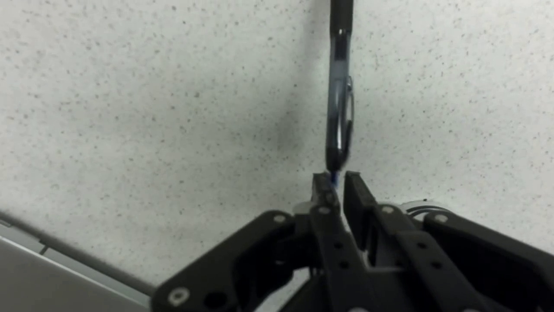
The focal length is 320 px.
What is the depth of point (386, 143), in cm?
21.8
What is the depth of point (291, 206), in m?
0.232
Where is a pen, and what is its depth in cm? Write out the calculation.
Pixel: (339, 108)
Opposite edges: (328, 91), (352, 92)
Size in the image = sqrt((352 - 328)^2 + (92 - 91)^2) = 24 px
True size ≈ 1.3 cm
Distance from the camera = focal length * true size / size in the image = 320 * 1.3 / 24 = 17.3 cm
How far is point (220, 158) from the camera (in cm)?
21.1
